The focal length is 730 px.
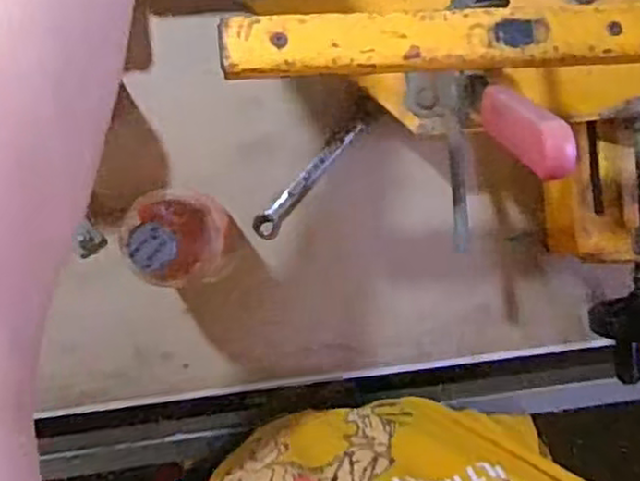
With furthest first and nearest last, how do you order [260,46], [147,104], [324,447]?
[147,104] → [324,447] → [260,46]

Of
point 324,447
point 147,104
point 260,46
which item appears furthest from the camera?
point 147,104

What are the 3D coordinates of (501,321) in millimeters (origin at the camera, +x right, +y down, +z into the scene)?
(155, 69, 617)

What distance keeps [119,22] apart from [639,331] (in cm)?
43.1

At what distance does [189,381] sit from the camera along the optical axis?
60.0cm

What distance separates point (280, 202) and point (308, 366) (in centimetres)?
13.6

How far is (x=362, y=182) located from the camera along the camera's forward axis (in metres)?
0.595

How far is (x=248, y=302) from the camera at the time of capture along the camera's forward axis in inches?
23.53

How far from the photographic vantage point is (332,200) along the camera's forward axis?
0.596 meters

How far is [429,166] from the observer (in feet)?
1.963

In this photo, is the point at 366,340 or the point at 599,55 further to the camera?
the point at 366,340

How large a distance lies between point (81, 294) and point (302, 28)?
0.312 metres

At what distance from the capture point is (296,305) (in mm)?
598

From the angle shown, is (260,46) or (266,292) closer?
(260,46)

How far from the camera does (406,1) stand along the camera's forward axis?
0.534 metres

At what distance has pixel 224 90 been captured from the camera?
0.597 meters

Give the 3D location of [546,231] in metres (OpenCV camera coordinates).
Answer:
(0.191, -0.007, 0.601)

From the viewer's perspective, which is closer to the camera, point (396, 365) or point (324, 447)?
point (324, 447)

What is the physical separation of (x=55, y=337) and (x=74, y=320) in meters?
0.018

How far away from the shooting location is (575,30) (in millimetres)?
383

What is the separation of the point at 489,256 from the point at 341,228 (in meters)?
0.129

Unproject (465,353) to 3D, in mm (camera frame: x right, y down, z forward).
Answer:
(126, 97, 622)

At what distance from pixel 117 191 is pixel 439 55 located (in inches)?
12.12
